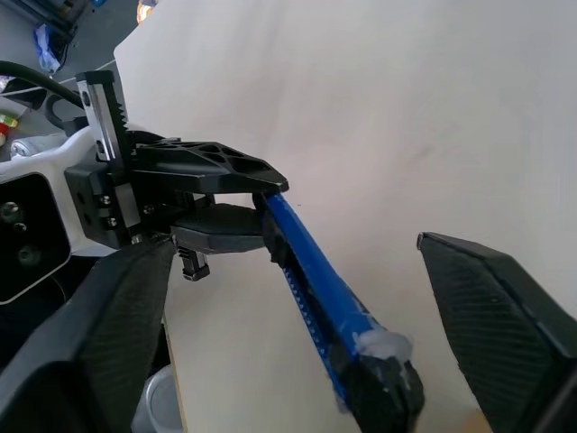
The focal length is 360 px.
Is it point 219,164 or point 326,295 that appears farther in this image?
point 219,164

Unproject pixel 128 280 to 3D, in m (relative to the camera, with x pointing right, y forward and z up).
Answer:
(-0.031, 0.070, -0.013)

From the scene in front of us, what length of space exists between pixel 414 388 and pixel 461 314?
2.5 centimetres

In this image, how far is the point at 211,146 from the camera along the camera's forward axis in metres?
0.14

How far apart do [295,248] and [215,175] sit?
42 millimetres

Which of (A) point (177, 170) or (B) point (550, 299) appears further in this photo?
(A) point (177, 170)

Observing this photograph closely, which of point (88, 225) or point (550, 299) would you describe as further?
point (88, 225)

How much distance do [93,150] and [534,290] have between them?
16.6 centimetres

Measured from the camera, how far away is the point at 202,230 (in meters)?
0.14

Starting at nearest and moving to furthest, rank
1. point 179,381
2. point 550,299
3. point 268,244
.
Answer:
point 550,299
point 268,244
point 179,381

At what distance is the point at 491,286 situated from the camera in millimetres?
68

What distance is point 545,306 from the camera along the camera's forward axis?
0.06 metres

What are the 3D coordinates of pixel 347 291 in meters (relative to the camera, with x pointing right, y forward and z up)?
(0.015, 0.084, -0.018)

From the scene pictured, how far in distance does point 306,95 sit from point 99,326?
227 mm

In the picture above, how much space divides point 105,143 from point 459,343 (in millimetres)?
139

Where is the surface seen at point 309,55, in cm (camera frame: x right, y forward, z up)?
(1.9, 26.4, 12.0)

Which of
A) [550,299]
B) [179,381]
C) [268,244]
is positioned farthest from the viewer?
[179,381]

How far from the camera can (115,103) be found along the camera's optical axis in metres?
0.14

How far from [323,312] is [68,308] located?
5.5 centimetres

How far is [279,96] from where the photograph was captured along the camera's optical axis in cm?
27.0

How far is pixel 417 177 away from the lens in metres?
0.19

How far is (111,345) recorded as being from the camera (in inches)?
2.43

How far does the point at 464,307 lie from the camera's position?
0.254ft
